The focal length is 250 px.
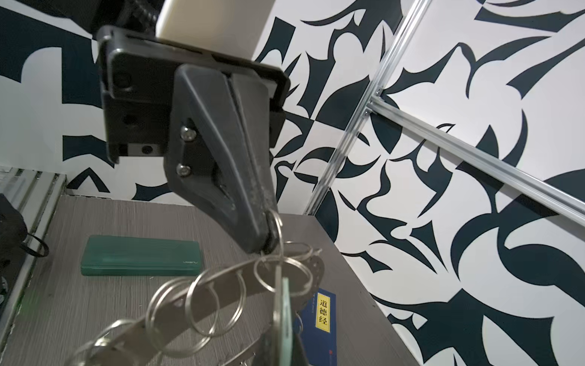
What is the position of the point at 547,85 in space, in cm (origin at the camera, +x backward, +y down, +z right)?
(-50.0, -16.3, 46.2)

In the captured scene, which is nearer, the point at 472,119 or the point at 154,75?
the point at 154,75

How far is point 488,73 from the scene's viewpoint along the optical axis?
1.900ft

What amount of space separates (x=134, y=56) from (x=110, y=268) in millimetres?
432

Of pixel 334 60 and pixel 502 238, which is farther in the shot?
pixel 334 60

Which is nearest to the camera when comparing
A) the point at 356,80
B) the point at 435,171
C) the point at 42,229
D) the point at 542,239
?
the point at 42,229

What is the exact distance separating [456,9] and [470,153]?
0.344 m

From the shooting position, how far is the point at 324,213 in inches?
36.51

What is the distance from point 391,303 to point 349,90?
57.9cm

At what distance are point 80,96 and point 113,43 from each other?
0.546m

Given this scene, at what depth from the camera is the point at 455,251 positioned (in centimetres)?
57.7

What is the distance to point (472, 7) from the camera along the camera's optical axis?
62.6 cm

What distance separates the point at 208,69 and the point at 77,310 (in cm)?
43.1

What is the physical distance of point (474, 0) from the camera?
0.627m

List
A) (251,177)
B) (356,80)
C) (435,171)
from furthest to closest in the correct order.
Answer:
(356,80) > (435,171) > (251,177)

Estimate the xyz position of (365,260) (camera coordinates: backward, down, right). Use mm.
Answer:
(-758, 222, 216)

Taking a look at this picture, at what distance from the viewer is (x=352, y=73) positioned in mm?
760

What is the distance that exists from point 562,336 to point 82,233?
0.869 metres

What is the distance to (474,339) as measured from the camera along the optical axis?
0.522 metres

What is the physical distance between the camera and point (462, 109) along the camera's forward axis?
0.609 metres

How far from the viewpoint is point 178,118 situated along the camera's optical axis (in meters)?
0.121

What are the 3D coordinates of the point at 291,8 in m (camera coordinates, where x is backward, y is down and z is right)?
(-0.603, -0.369, -0.005)

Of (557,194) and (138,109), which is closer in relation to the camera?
(138,109)
